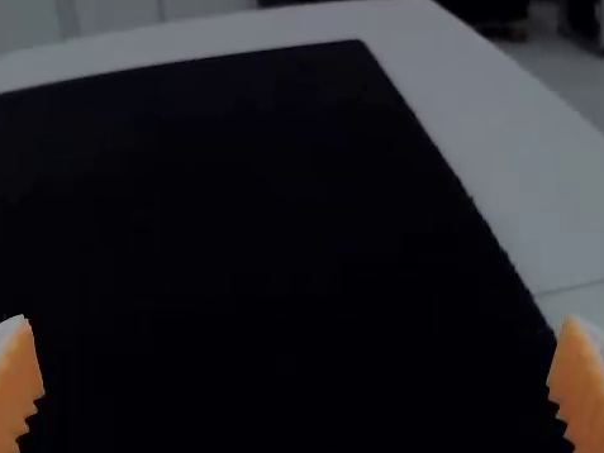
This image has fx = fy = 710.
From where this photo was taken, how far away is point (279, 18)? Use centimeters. Around 101.0 centimeters.
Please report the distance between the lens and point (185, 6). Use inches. Around 122.1 inches.
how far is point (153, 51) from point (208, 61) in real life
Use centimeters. Around 13.3 centimeters.
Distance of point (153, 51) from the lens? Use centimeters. Around 92.3 centimeters.
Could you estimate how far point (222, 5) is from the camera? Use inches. Around 122.4 inches.
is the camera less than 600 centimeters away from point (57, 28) Yes.
